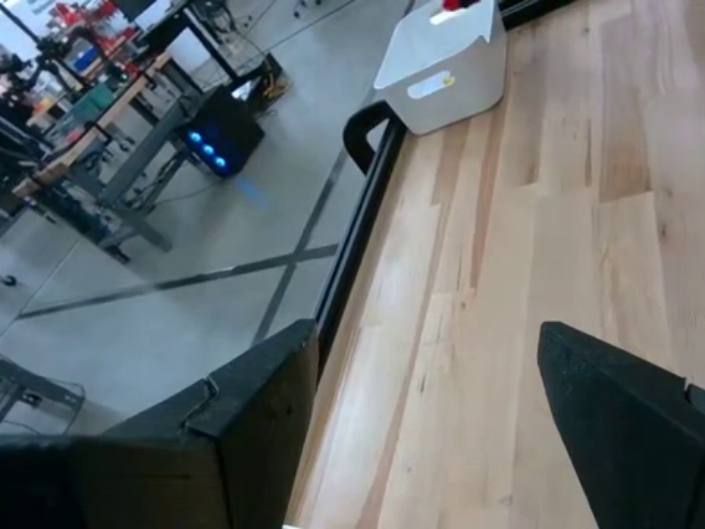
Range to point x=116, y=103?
The camera is 321.0 cm from point x=116, y=103.
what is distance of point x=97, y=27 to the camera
Its depth is about 364.1 cm.
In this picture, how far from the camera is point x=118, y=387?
Looks like 255.7 cm.
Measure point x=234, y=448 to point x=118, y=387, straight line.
Just about 283.5 cm.
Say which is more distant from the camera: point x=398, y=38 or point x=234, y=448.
Point x=398, y=38 is more distant.
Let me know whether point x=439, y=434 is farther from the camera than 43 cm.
nope
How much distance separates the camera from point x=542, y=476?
That's 26.5 cm.
